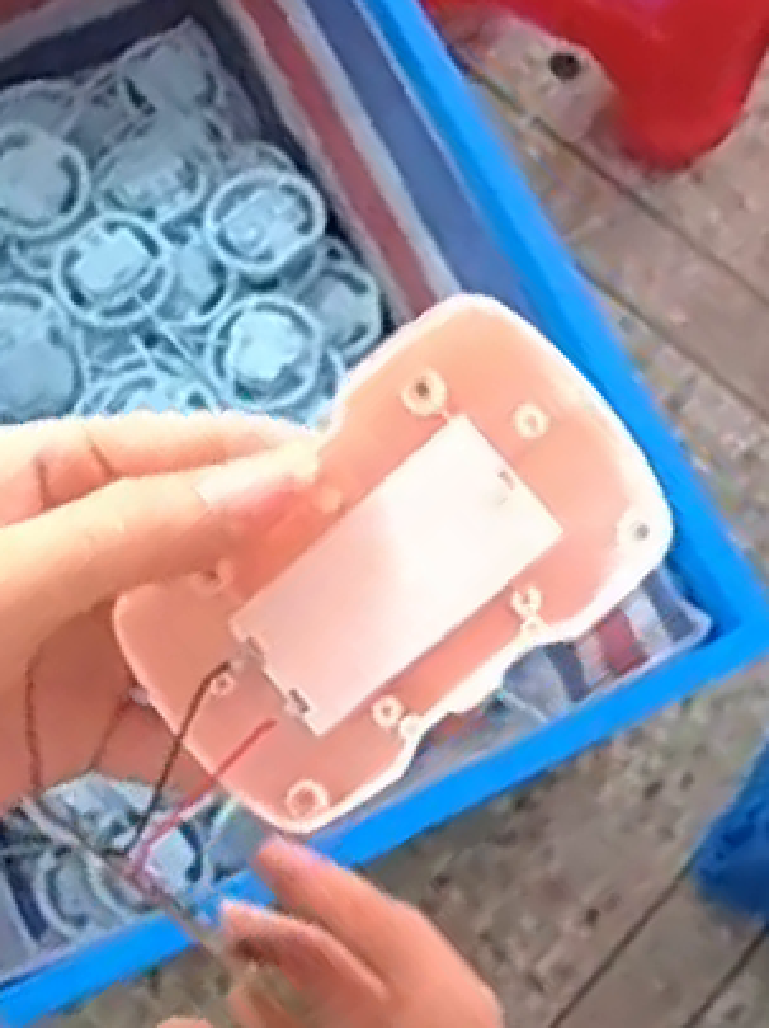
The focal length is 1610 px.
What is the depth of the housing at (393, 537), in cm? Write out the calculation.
Edges: (199, 766), (591, 385)
True span ≈ 9.1 cm
Apparent span = √((591 - 199)² + (766 - 385)²) = 547 px
Depth = focal length × true span / apparent span = 1610 × 9.1 / 547 = 26.8 cm
